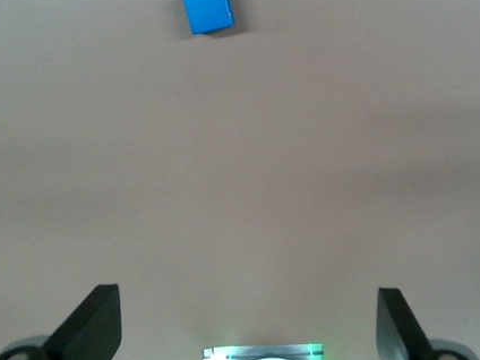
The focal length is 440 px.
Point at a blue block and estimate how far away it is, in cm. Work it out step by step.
Location: (207, 3)
Endpoints: (188, 14), (230, 4)
Span in pixels = sqrt((230 - 188)**2 + (14 - 4)**2) = 43 px
Real span ~ 5.1 cm
Depth = focal length * real span / span in pixels = 440 * 5.1 / 43 = 52.2 cm
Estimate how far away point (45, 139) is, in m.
0.599
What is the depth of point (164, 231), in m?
0.643
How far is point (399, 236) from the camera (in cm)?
65.8
